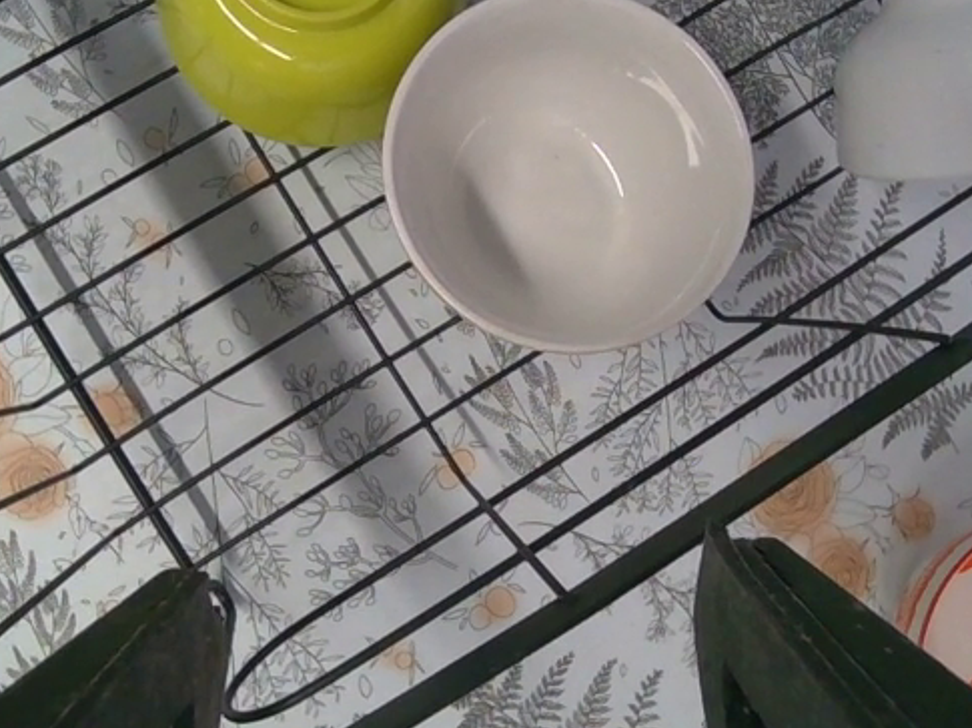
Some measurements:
Would the gripper's fingertips be past the plain white bowl located at (568, 155) after a 59 centimetres push forward?
(a) Yes
(b) No
a
which way should the gripper go, right or left, to give the plain white bowl located at (568, 155) more room?
(a) right
(b) left
b
